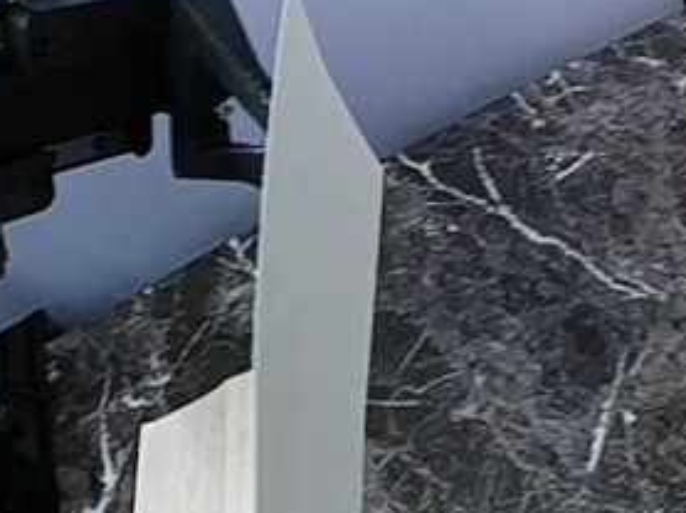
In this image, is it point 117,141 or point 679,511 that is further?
point 679,511

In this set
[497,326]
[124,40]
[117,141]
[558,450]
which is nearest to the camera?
[124,40]

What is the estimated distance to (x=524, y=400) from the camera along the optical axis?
0.49m

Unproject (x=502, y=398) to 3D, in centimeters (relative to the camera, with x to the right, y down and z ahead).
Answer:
(9.6, 8.3, 49.7)

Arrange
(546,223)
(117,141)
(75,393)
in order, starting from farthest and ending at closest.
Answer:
(75,393) → (546,223) → (117,141)

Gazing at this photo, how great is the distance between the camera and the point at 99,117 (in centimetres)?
27.7

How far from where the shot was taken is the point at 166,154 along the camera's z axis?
2.333 feet

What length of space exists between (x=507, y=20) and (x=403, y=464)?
0.45 meters

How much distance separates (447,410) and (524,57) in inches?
16.22

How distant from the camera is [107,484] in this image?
0.56 m

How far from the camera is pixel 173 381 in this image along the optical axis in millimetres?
614

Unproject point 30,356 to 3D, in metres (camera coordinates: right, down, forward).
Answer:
(-0.271, 0.084, 0.698)

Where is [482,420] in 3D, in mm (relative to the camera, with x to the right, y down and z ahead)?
(83, 96, 491)

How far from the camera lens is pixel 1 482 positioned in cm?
54.4

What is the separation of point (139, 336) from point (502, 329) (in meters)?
0.30

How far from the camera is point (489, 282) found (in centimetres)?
57.3

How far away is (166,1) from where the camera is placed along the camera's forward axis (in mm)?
269

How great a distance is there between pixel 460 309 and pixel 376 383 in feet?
0.25

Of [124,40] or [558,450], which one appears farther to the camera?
[558,450]

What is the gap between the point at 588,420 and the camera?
46.3 centimetres

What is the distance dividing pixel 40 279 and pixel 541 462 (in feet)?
1.57

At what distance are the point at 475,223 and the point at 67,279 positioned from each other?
366 mm
